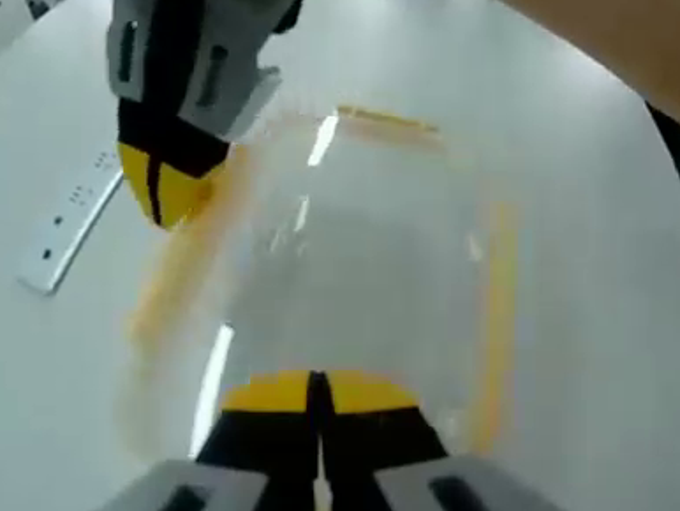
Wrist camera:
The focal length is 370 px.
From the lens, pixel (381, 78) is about 12.9 in away.
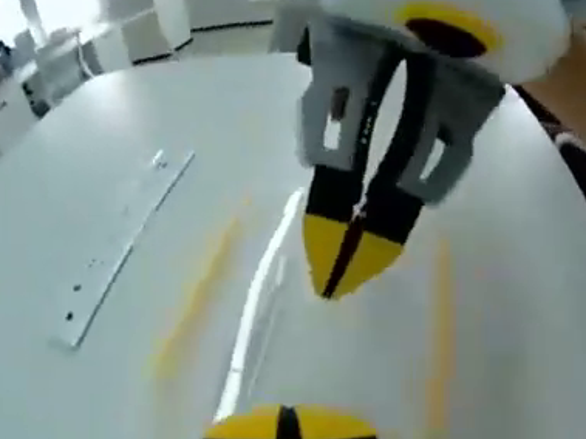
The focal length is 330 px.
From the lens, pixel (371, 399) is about 7.7 in away.
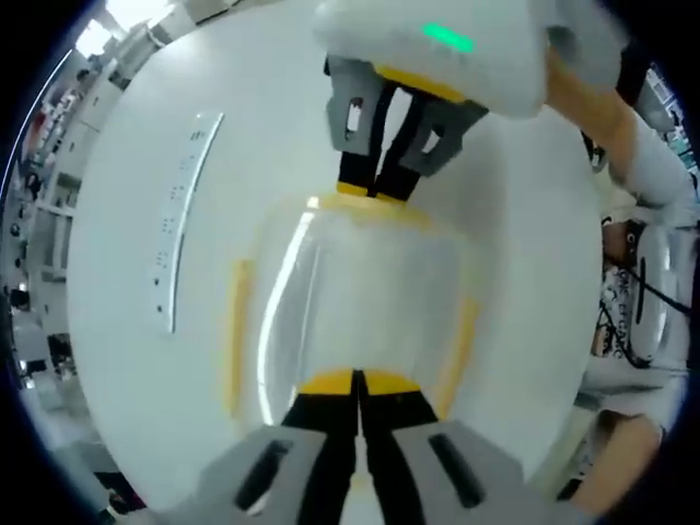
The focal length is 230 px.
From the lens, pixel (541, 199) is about 7.7 in away.
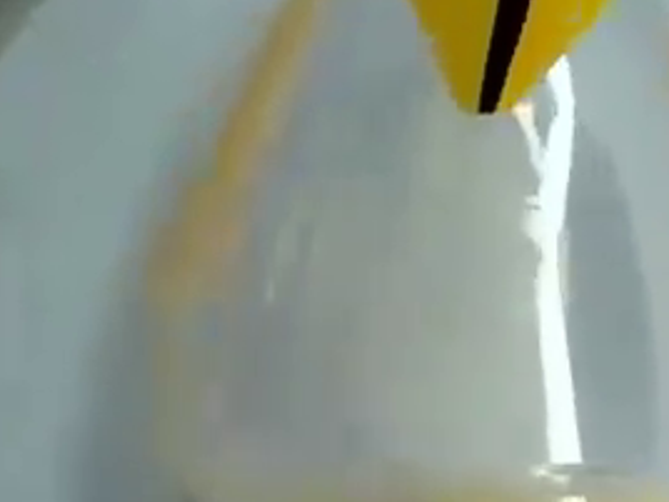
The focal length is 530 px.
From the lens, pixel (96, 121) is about 9.8 in away.
